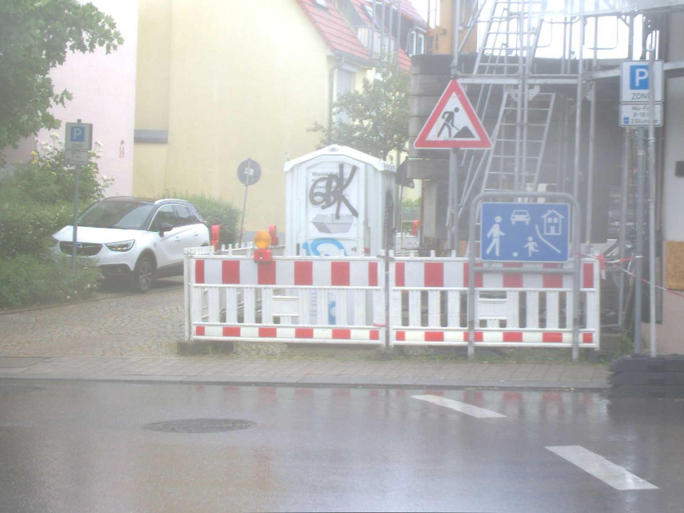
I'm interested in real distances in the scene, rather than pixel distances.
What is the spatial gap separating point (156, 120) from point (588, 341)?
3030 centimetres

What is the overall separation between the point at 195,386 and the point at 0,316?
6.99 m

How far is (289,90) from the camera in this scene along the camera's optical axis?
4094 cm

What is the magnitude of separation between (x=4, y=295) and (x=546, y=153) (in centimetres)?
779

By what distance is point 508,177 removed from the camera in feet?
63.2

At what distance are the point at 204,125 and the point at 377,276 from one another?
27.2m

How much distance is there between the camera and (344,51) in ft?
133

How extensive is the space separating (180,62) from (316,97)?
191 inches

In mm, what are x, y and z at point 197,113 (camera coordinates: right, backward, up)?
(-4113, -41745, 4058)

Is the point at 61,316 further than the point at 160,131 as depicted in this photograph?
No

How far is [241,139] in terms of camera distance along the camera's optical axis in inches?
1630

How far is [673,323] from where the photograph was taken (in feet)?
51.0

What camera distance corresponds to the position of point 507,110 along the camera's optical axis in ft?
63.5

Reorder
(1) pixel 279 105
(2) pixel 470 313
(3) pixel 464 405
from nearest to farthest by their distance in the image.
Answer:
1. (3) pixel 464 405
2. (2) pixel 470 313
3. (1) pixel 279 105

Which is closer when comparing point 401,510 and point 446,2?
point 401,510

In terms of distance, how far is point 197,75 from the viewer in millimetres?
41678

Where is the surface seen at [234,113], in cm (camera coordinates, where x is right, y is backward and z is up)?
(-303, -4141, 401)

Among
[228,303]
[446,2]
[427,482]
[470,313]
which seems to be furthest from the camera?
[446,2]

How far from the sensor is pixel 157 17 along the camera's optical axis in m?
43.3

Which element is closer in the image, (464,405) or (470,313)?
(464,405)

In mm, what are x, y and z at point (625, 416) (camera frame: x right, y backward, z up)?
(2336, -12065, -1309)

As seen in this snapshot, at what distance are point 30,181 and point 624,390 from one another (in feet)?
57.7

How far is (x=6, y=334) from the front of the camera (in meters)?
18.2
